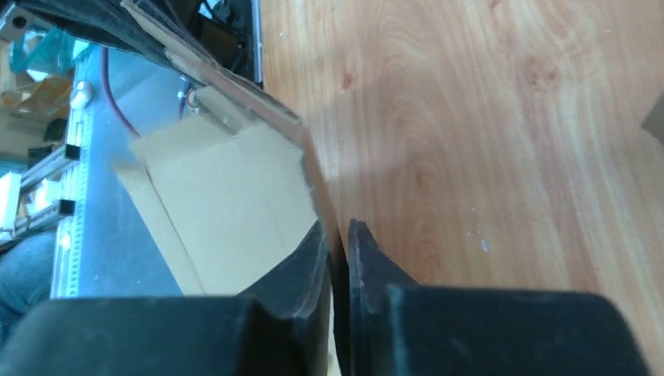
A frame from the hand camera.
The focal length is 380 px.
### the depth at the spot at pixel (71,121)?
31.7 in.

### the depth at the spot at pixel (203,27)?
16.4 in.

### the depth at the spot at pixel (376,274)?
3.5 in.

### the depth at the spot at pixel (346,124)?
14.1 in.

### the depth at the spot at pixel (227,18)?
19.1 in.

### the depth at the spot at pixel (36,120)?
124.9 in.

